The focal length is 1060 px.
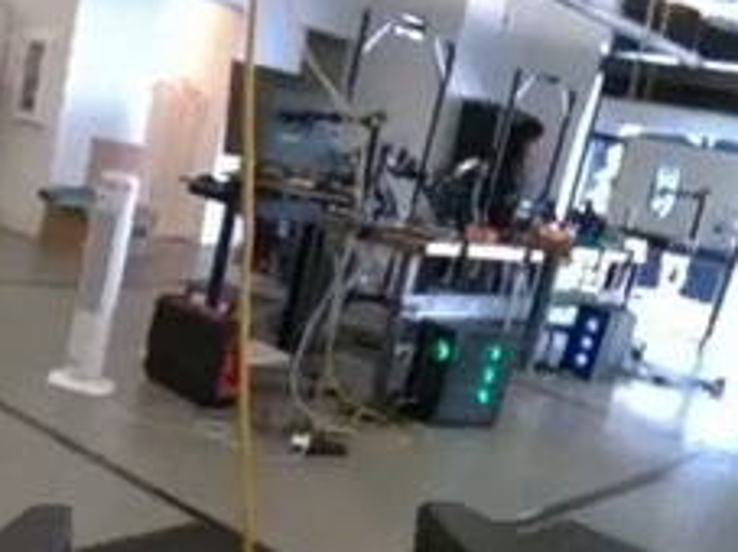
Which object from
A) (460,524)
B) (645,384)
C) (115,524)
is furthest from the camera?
(645,384)

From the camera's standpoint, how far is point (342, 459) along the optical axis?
4103 mm

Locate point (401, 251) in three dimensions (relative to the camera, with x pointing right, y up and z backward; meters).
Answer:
(0.123, 0.104, -4.917)

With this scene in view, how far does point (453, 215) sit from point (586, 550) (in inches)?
78.00

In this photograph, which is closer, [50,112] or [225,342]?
[225,342]

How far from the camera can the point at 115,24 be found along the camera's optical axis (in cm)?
584.3

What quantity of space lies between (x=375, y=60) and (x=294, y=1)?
1.889ft

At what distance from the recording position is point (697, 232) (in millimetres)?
5678

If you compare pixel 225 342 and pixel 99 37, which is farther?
pixel 99 37

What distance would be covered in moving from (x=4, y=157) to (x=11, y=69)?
50.1cm

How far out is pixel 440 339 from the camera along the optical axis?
499.3 cm

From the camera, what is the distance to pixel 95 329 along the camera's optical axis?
13.470 ft

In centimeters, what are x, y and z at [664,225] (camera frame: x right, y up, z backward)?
(143.7, 23.6, -569.6)

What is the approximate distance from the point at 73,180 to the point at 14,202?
1.315 ft

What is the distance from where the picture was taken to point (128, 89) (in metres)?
5.918

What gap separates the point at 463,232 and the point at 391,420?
989 millimetres

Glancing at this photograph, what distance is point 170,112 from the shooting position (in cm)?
538.7

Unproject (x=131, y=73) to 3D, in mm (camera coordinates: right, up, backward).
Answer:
(-1346, 1147, -5912)

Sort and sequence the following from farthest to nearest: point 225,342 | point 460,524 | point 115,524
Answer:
1. point 225,342
2. point 115,524
3. point 460,524

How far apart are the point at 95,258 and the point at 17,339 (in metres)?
0.832

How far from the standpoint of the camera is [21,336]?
15.387 feet

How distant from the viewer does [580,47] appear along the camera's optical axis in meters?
5.757
